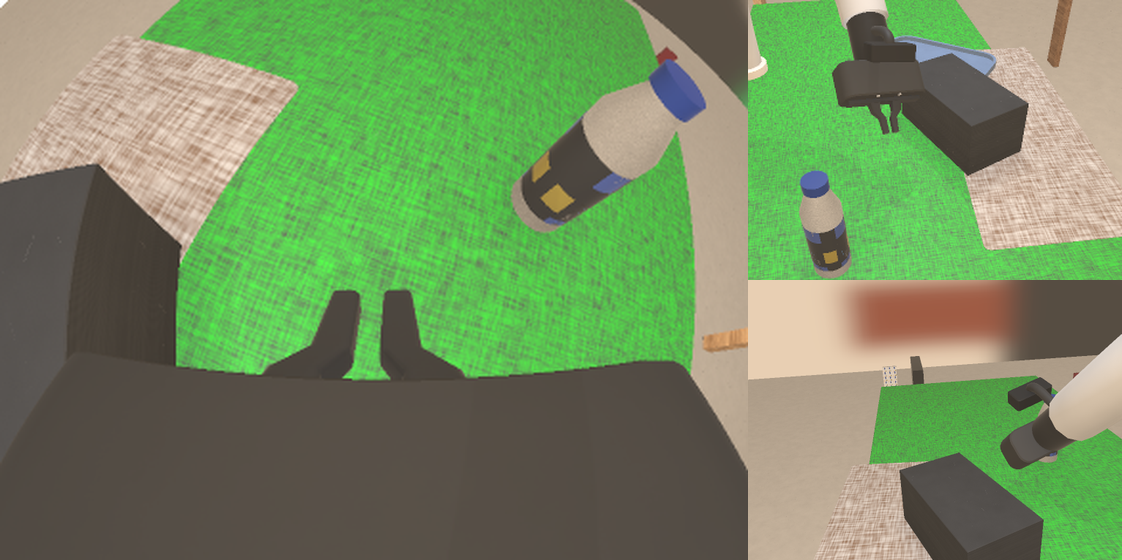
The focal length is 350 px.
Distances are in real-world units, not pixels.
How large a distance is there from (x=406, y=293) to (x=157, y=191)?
0.198 meters

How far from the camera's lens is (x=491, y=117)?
0.251 m

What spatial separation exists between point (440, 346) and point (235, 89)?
9.46 inches

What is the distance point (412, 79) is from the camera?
0.250 m

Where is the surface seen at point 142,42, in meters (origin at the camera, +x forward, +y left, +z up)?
(0.229, 0.231, 0.222)

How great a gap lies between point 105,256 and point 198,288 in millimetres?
81

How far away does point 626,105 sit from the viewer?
0.121 m

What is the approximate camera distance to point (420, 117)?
24.1cm

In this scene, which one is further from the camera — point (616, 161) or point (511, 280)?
point (511, 280)

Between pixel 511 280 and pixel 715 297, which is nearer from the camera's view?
pixel 511 280

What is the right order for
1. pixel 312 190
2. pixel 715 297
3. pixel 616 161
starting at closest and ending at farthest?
pixel 616 161, pixel 312 190, pixel 715 297

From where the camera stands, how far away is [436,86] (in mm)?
251

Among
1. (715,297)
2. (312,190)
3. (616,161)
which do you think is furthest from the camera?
(715,297)

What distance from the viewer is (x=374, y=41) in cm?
25.6

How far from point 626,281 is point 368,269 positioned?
0.212 meters

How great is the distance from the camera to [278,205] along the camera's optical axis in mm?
210

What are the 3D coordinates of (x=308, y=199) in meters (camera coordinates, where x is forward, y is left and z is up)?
(0.214, 0.042, 0.050)

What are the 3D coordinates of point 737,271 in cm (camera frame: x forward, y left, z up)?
(141.8, -243.8, 3.2)

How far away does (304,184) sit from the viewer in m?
0.216

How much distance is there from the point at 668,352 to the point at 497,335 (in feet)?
0.602

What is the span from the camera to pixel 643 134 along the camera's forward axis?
0.120 meters

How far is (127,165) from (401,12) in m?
0.282
